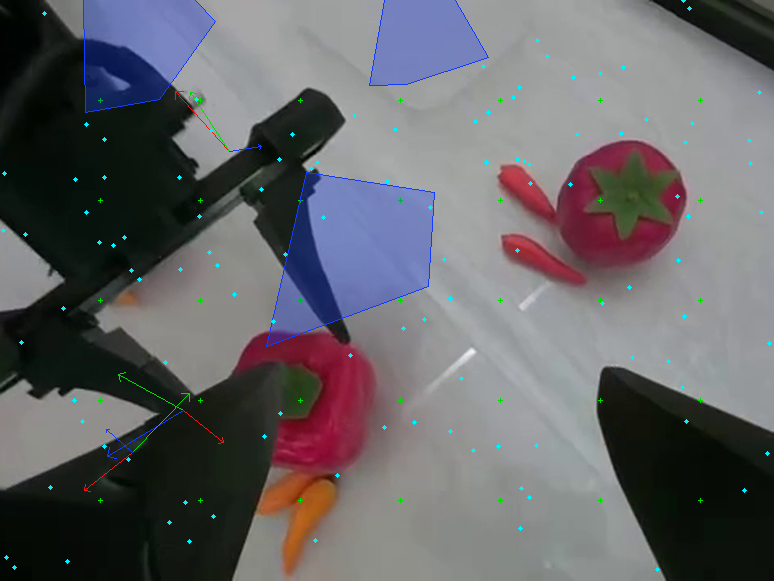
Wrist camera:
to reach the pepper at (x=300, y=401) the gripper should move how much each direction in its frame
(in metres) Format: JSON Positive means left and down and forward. {"left_m": 0.057, "down_m": 0.081, "forward_m": 0.121}
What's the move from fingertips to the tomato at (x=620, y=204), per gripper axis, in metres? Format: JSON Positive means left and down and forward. {"left_m": -0.103, "down_m": -0.005, "forward_m": 0.171}
